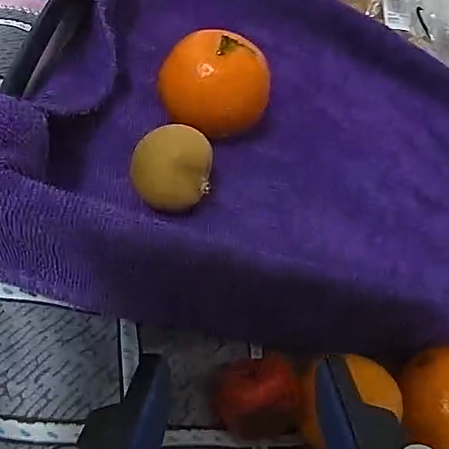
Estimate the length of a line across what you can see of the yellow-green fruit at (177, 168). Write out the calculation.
Real size ≈ 2.5 cm
Opposite edges: (130, 162), (209, 173)
Size in pixels = √((209 - 130)² + (173 - 162)²) = 80 px
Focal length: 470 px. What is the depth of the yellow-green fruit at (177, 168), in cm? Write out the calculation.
Depth = focal length × real size / size in pixels = 470 × 2.5 / 80 = 14.7 cm
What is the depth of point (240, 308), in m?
0.129
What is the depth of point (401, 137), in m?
0.266
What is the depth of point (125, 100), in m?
0.171
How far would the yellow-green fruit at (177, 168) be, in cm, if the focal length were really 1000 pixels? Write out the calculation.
Depth = focal length × real size / size in pixels = 1000 × 2.5 / 80 = 31.2 cm
